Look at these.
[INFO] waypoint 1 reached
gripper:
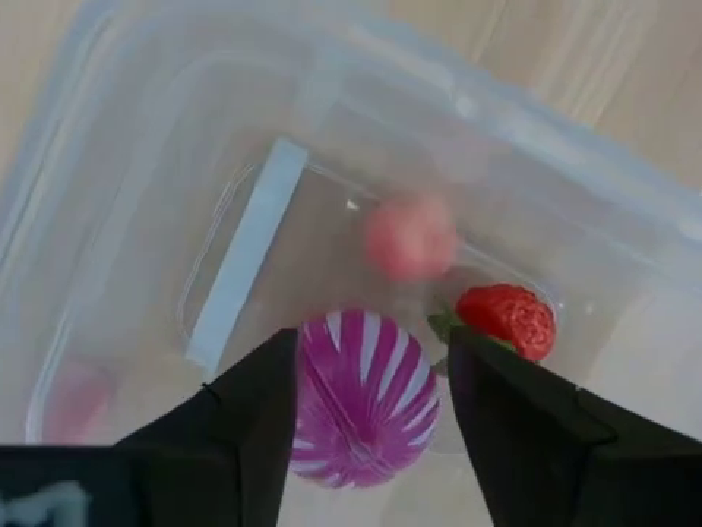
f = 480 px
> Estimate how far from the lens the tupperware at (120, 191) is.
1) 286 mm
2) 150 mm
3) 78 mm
2) 150 mm
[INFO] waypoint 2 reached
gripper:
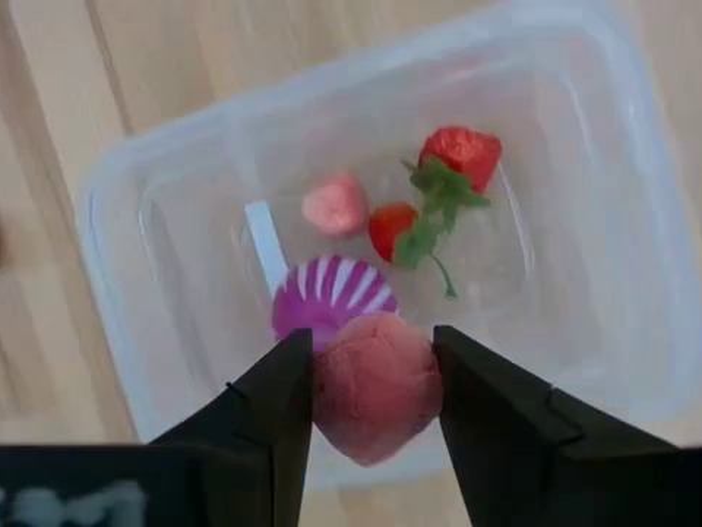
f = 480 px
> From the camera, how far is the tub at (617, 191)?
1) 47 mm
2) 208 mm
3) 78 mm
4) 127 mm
2) 208 mm
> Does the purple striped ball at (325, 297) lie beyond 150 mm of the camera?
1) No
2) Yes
2) Yes
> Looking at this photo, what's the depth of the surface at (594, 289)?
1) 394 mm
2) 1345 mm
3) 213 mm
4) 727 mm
3) 213 mm
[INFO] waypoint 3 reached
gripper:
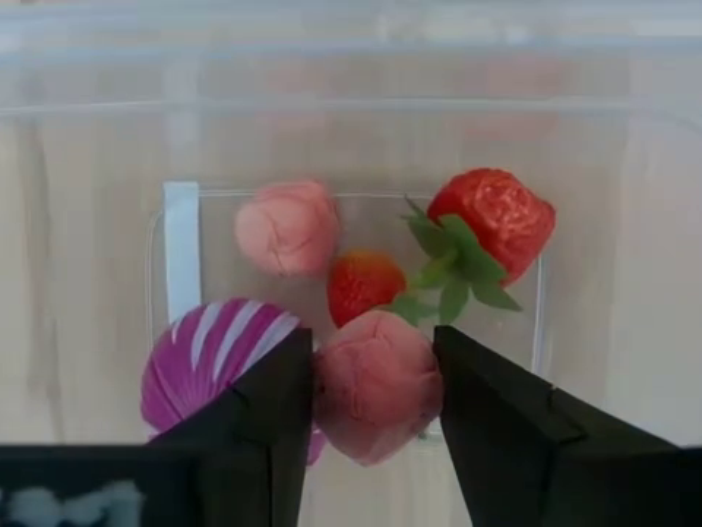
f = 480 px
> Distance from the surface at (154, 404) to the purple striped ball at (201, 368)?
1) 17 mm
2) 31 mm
1) 17 mm
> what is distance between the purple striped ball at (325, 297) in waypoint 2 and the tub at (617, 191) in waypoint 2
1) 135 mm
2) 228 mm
1) 135 mm
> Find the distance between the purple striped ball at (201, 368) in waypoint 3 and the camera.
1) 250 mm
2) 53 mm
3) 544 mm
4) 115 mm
4) 115 mm
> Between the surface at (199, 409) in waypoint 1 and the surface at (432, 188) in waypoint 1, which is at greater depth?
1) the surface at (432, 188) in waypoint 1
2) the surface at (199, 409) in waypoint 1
1) the surface at (432, 188) in waypoint 1
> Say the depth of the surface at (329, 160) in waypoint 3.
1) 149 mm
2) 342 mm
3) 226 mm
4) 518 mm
1) 149 mm
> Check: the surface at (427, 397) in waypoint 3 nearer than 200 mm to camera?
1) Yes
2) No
1) Yes
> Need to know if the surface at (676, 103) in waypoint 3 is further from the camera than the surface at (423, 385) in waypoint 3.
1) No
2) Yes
2) Yes
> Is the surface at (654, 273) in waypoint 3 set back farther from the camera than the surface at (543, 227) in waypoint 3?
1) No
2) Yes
2) Yes
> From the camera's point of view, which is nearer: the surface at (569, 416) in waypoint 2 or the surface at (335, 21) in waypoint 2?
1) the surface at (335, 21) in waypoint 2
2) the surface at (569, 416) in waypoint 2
2) the surface at (569, 416) in waypoint 2
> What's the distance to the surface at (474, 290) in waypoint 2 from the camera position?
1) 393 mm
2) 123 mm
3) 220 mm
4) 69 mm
3) 220 mm
